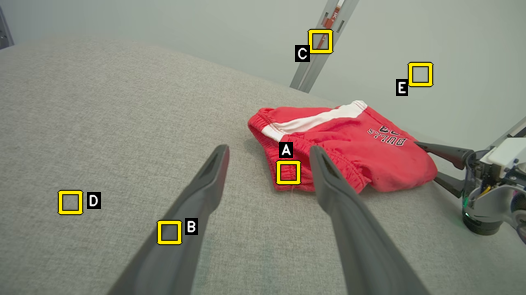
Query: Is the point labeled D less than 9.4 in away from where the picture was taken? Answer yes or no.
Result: yes
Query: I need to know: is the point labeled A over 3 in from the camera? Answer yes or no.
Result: yes
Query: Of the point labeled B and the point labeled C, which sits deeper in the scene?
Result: the point labeled C
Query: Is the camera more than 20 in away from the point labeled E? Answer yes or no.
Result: yes
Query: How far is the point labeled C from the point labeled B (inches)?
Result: 28.1 in
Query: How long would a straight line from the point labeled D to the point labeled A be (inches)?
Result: 6.6 in
